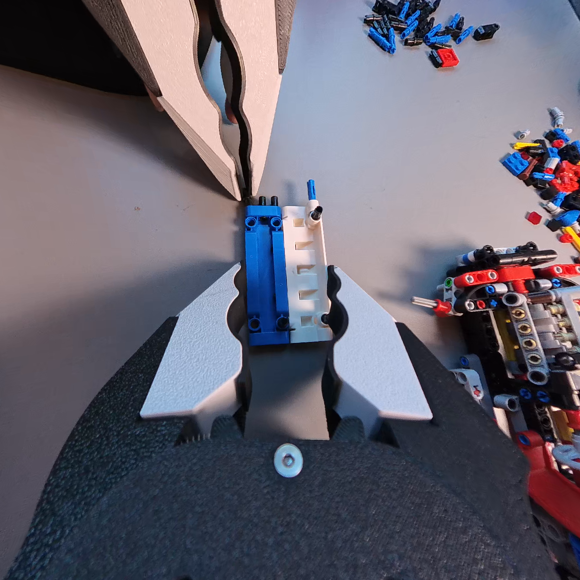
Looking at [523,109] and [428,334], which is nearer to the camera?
[428,334]

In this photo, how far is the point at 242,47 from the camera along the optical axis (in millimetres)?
111

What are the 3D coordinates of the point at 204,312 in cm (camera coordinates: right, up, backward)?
(-3.4, -0.9, -9.6)

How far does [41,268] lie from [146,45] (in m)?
0.127

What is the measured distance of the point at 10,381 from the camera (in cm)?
12.4

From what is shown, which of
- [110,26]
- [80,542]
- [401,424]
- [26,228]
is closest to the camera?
[80,542]

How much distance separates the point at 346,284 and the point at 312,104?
165 millimetres

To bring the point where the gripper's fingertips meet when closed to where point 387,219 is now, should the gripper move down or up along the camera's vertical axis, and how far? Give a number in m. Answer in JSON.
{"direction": "up", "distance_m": 0.037}

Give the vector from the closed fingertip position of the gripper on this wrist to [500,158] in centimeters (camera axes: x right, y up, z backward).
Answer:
(17.9, 9.7, -5.4)

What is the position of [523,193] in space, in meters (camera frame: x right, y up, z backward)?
(0.193, 0.080, -0.201)

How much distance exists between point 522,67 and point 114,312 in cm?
41.4

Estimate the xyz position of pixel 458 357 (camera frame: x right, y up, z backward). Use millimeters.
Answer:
(110, -44, -160)

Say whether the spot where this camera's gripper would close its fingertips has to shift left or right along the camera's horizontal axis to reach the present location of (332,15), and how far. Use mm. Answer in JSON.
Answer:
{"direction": "right", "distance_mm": 38}

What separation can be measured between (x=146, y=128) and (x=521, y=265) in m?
0.263

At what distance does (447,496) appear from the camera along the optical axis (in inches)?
1.76

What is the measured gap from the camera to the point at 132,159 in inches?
6.38

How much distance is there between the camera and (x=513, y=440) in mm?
142

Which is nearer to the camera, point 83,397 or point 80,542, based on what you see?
point 80,542

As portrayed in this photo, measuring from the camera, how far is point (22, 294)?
13.4 cm

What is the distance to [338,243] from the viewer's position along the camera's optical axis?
0.168 metres

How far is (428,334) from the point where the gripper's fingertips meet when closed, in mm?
102

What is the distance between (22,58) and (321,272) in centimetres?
23.9

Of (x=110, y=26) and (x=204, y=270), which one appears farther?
(x=204, y=270)

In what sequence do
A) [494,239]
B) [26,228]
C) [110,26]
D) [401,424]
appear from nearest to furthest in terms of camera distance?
[401,424] → [110,26] → [26,228] → [494,239]

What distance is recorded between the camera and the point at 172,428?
0.058m

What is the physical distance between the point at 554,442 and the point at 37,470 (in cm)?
25.8

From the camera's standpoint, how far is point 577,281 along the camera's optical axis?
18.7 cm
